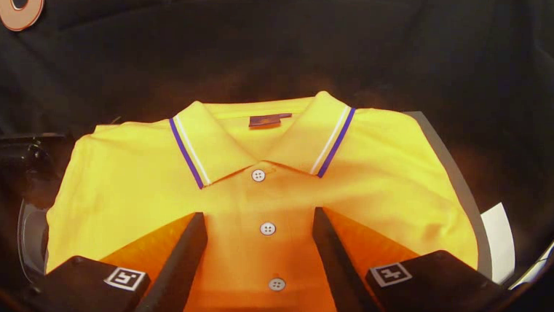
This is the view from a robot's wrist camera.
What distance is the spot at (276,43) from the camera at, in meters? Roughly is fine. 0.52 m from the camera.
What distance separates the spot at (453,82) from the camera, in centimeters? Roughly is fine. 70 cm from the camera.
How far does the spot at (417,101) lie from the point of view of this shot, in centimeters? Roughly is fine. Maybe 77 cm.
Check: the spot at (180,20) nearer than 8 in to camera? Nope
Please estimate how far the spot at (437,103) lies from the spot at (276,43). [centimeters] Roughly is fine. The distance is about 74 cm.
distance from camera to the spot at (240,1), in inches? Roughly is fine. Roughly 16 in.
